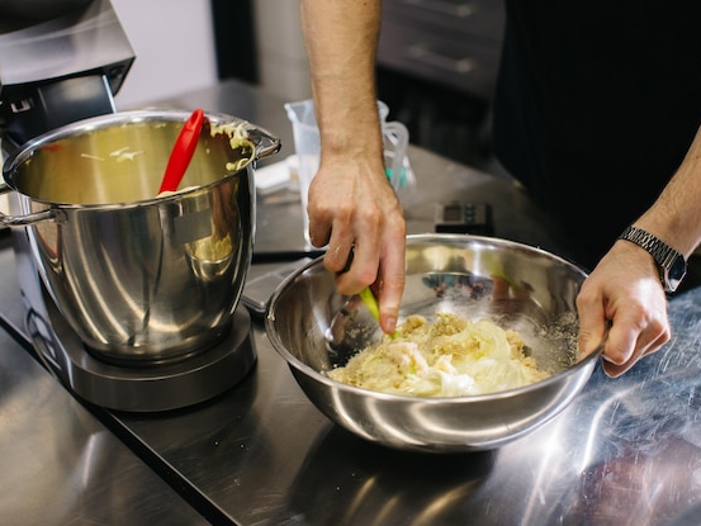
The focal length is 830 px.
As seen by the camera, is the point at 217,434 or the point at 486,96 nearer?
the point at 217,434

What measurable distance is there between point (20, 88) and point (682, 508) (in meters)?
1.01

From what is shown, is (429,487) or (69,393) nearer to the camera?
(429,487)

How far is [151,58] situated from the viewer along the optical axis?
3.79 metres

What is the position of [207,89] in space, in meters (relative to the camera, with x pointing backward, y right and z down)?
(-2.21, -0.38, -0.46)

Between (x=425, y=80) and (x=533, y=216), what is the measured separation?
217 cm

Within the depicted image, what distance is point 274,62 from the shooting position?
4185 millimetres

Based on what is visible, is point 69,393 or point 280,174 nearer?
point 69,393

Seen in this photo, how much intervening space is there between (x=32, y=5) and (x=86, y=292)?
0.48m

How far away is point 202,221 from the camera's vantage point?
97 centimetres

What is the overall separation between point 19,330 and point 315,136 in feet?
1.89

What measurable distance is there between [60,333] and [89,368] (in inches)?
3.6

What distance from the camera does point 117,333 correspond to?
103 cm

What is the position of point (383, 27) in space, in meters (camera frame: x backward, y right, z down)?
(-3.65, 0.14, -1.04)

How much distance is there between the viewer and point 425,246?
1.16 meters

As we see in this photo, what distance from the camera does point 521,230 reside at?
1.47m

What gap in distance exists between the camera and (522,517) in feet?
2.83

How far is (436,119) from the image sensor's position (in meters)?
3.65

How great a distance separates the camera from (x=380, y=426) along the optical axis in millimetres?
868

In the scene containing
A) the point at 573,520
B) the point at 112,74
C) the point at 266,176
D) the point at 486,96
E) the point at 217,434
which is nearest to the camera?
the point at 573,520

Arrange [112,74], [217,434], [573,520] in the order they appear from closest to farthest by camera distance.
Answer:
[573,520], [217,434], [112,74]

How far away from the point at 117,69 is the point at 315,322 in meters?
0.52

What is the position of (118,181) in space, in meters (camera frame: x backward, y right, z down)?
(-1.21, -0.34, -0.12)
